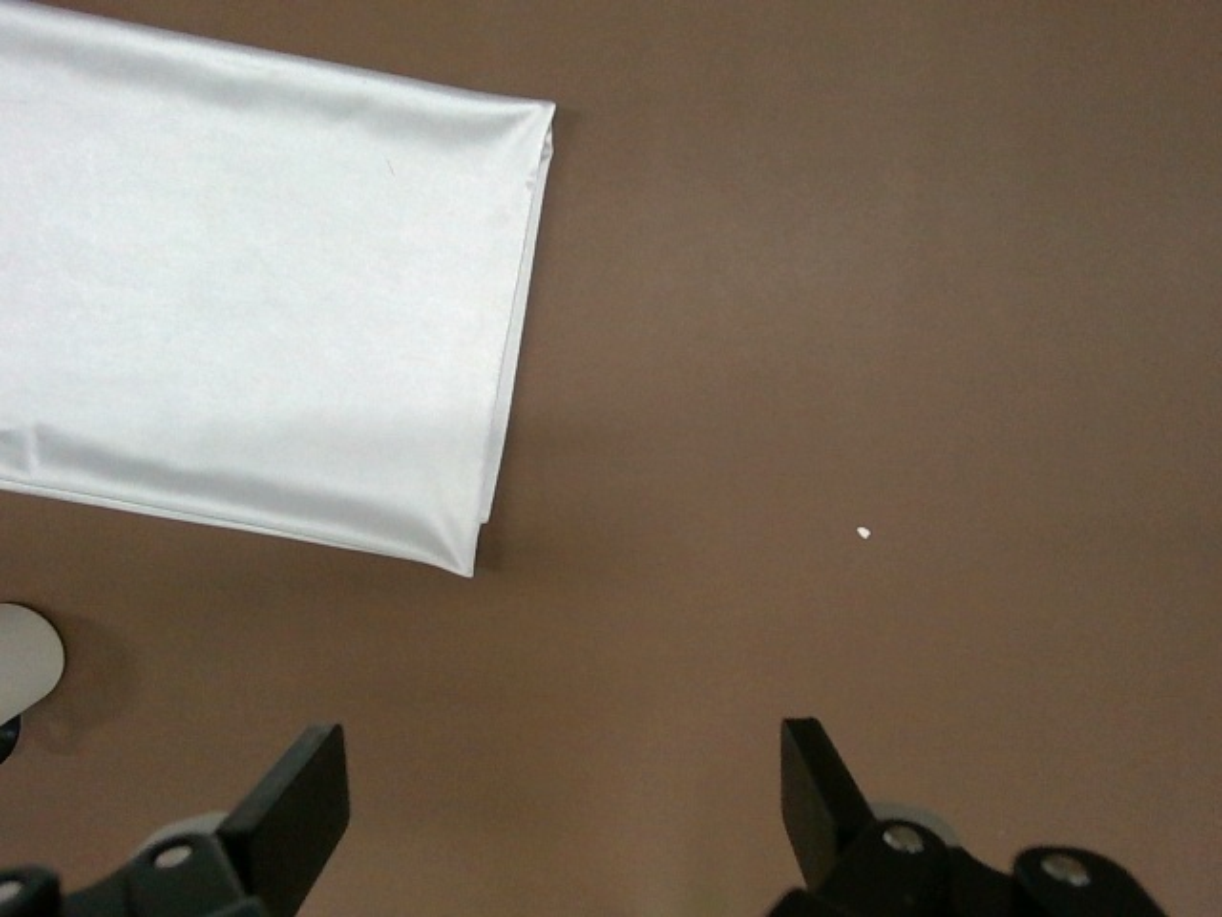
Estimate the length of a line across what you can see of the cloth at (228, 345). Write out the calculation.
Real size ≈ 35.0 cm
Endpoints: (196, 522), (283, 56)
Apparent size = √((283 - 196)² + (522 - 56)²) = 474 px
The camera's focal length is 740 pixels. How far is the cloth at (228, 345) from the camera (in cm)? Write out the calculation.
Distance = focal length · real size / apparent size = 740 · 35.0 / 474 = 54.6 cm
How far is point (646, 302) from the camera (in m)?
0.549
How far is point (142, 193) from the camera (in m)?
0.533
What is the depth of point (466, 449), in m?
0.561
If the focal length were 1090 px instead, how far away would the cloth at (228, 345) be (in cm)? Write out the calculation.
Distance = focal length · real size / apparent size = 1090 · 35.0 / 474 = 80.5 cm
